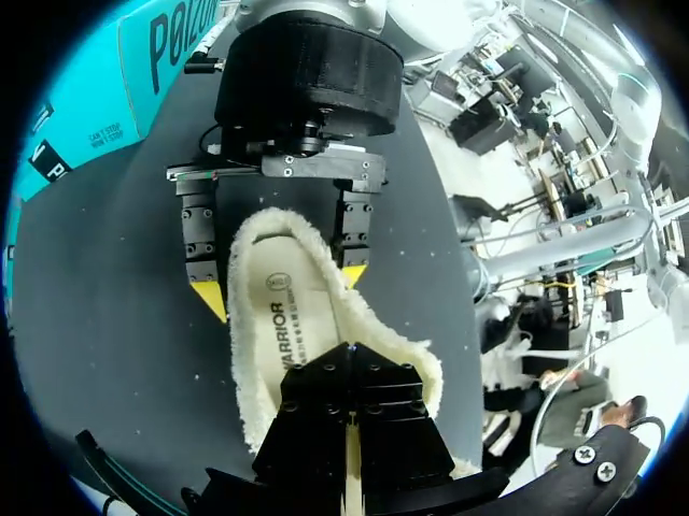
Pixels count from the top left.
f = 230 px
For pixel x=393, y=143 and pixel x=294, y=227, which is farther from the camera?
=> pixel x=393, y=143
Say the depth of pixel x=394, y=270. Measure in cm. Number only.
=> 22.8
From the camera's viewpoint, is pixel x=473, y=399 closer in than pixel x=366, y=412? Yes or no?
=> no
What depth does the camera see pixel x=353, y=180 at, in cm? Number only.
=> 13.1
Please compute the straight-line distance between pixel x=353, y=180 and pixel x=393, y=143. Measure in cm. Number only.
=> 19.6
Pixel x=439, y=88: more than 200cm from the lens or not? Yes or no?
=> no
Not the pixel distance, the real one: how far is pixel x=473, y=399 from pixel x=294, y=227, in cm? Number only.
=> 32.0
